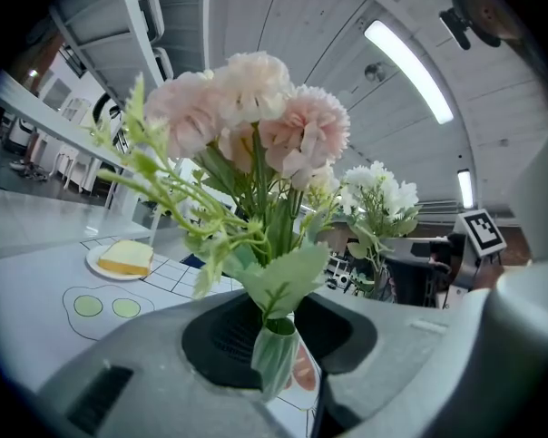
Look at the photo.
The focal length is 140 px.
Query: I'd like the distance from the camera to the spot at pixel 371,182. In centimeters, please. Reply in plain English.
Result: I'd estimate 22.2cm.
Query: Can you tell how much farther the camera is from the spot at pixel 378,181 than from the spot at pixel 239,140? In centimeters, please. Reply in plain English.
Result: Depth difference is 13.0cm.
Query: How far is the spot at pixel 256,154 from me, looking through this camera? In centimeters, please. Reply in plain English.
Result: About 9.3cm.
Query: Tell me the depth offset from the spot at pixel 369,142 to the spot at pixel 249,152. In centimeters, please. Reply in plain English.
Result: -181.5cm.
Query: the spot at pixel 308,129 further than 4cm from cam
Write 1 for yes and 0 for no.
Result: 1
